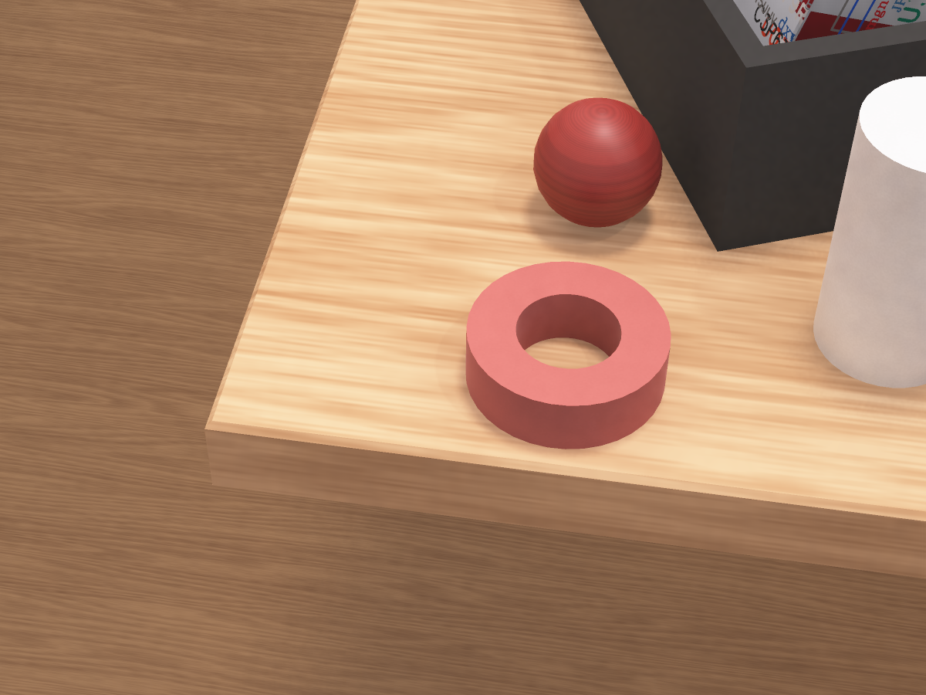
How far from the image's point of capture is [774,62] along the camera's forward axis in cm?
52.7

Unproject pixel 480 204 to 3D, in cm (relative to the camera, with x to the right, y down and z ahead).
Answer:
(0.6, -4.9, 59.4)

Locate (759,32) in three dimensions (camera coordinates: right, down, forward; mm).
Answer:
(104, -110, 609)

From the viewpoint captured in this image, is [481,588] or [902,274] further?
[481,588]

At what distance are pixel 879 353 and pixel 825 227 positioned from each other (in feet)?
0.234

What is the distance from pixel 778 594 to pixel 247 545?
15.50 inches

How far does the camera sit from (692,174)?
589mm

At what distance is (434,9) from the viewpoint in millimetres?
675

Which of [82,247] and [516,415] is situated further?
[82,247]

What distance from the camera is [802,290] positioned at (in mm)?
566

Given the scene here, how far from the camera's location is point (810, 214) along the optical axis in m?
0.578

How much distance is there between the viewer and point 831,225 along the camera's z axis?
585 mm

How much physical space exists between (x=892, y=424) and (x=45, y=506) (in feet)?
3.009

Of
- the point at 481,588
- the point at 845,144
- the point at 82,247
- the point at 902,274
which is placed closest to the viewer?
the point at 902,274

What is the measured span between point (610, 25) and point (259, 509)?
2.445ft

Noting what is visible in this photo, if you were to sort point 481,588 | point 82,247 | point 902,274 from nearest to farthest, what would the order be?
point 902,274 → point 481,588 → point 82,247

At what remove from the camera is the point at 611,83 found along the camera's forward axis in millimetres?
643

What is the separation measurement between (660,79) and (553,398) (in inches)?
5.99

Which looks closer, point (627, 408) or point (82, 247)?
point (627, 408)

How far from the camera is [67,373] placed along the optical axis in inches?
55.83

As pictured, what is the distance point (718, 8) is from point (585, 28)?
4.94 inches

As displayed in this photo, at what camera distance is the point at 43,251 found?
1.521 metres

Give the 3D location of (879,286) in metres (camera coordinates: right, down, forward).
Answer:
(0.122, -0.018, 0.510)
